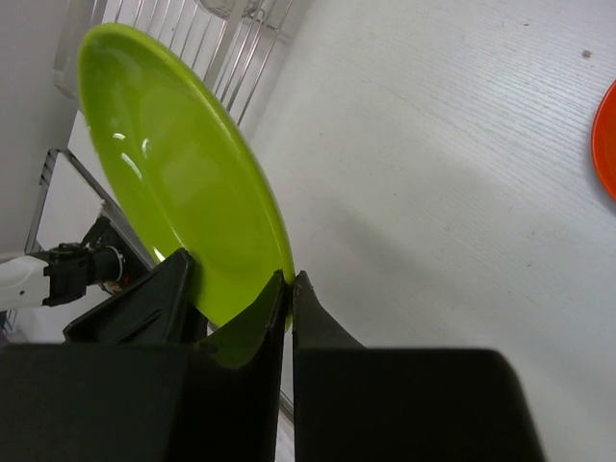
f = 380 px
Q1. Work out which of pixel column 176, row 287 and pixel column 585, row 31 is closer to the camera.
A1. Looks like pixel column 176, row 287.

Q2. Camera distance of pixel column 334, row 281, in millimetres?
A2. Its depth is about 446 mm.

Q3. Camera distance of the plate at column 173, row 164, in millimetres?
A3. That's 198 mm.

Q4. From where this photo was taken, how far away is pixel column 329, row 448, in millimetres?
A4. I'd estimate 28 mm.

Q5. I need to know which is nearer the camera, pixel column 246, row 285 or pixel column 521, row 67.
A5. Looks like pixel column 246, row 285.

